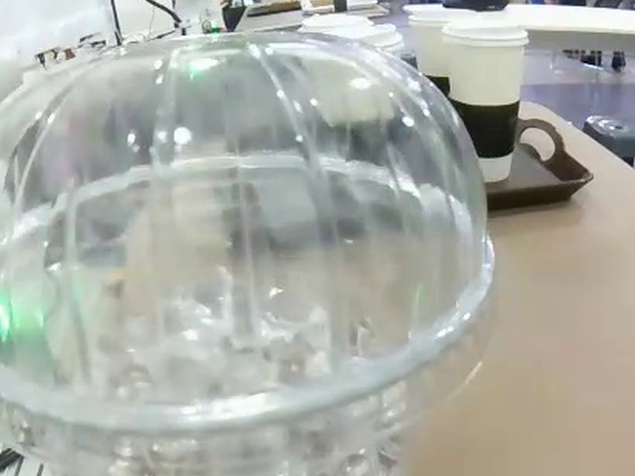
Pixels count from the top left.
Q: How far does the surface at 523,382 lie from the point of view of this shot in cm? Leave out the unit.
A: 33.9
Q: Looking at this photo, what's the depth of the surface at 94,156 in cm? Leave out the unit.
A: 8.0
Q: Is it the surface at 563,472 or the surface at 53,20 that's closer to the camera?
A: surface at 563,472
